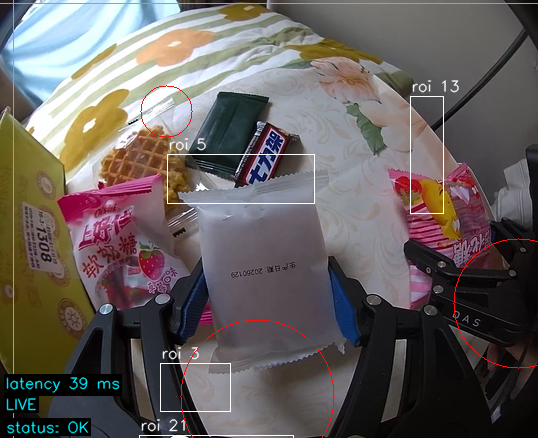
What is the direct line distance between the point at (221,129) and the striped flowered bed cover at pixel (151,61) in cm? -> 64
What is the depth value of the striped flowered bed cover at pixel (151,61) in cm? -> 49
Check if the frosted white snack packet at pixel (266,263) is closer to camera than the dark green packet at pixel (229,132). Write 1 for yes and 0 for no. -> 1
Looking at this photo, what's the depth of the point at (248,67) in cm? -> 49
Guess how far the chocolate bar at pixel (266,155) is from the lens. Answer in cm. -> 16
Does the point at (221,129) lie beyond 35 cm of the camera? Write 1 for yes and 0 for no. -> 0
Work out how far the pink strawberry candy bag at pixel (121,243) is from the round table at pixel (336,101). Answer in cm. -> 25
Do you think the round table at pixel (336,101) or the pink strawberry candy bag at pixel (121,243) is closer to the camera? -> pink strawberry candy bag
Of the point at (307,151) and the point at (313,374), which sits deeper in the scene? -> point at (307,151)
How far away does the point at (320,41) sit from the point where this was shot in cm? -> 53
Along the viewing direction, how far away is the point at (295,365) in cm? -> 12
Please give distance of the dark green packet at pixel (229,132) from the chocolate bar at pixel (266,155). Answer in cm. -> 5
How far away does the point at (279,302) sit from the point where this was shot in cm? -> 9
